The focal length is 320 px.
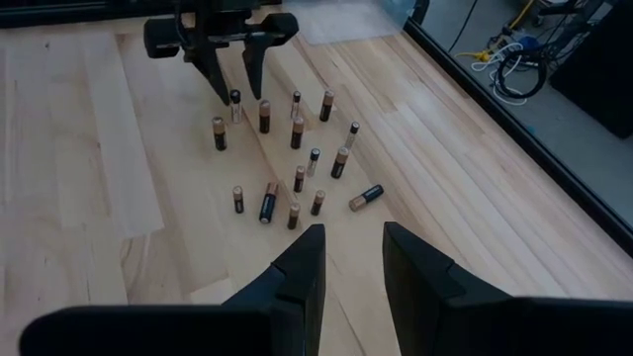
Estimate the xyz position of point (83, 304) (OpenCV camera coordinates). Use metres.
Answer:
(-0.214, 0.112, 0.289)

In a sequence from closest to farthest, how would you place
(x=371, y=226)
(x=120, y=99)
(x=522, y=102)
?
(x=371, y=226)
(x=120, y=99)
(x=522, y=102)

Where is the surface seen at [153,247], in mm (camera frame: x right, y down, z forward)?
(-169, 69, 328)

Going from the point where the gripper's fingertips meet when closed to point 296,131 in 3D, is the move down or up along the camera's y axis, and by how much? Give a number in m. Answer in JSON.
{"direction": "up", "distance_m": 0.081}

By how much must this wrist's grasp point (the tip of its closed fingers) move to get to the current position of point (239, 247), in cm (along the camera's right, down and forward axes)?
(-9.5, 5.3, 23.4)

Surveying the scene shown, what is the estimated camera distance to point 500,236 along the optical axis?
40.5 cm

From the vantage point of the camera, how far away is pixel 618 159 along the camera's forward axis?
6.074 ft

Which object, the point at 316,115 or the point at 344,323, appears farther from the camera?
the point at 316,115

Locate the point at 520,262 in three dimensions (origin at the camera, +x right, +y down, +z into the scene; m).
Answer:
(0.245, 0.099, 0.387)

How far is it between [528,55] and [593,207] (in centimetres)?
213.6

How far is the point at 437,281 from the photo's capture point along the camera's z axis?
6.6 cm

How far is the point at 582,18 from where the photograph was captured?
2.205m

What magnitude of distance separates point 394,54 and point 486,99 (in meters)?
0.183

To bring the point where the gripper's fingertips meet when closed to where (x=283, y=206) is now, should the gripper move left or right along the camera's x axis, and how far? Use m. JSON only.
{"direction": "left", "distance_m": 0.052}

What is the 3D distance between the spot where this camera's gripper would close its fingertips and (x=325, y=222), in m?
0.269

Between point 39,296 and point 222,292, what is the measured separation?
16.0cm

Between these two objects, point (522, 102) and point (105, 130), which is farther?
point (522, 102)

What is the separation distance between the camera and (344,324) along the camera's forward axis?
0.314 m

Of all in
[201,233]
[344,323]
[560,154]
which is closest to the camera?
[344,323]

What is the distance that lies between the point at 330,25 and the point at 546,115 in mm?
1941

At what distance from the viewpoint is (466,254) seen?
1.254ft

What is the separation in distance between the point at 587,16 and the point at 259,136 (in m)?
2.758

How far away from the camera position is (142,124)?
1.365 ft

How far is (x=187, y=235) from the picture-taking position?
1.118 feet

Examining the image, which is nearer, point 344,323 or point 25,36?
point 344,323

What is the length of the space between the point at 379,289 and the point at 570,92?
2.445 meters

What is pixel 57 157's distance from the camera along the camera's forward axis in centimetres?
36.9
